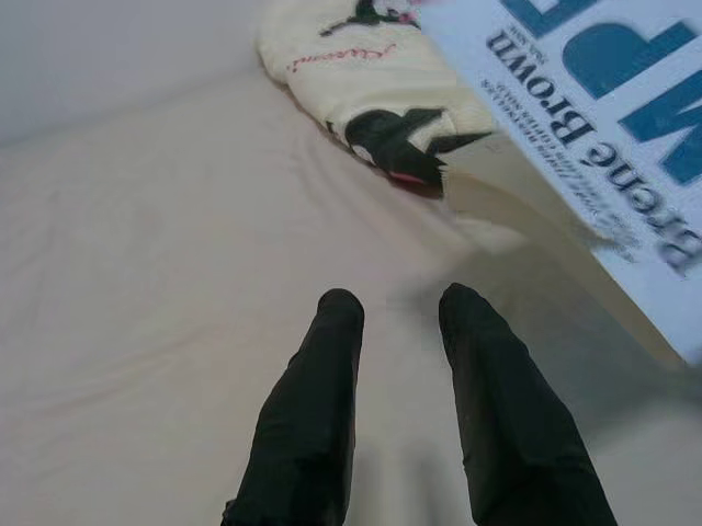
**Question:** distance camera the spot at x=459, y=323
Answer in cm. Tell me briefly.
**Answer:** Estimated at 8.7 cm.

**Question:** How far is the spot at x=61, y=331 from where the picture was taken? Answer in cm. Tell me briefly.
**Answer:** Roughly 36.2 cm from the viewpoint.

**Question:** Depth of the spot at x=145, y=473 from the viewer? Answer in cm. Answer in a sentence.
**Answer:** Its depth is about 25.5 cm.

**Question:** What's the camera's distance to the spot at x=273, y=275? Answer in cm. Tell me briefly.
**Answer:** Maybe 36.3 cm.

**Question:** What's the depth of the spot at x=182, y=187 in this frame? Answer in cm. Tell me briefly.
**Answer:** Roughly 51.0 cm from the viewpoint.

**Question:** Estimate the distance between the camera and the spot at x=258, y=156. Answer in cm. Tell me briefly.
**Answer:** Approximately 53.1 cm.

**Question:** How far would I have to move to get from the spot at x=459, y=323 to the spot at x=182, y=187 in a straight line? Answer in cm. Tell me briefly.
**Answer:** ~48.5 cm

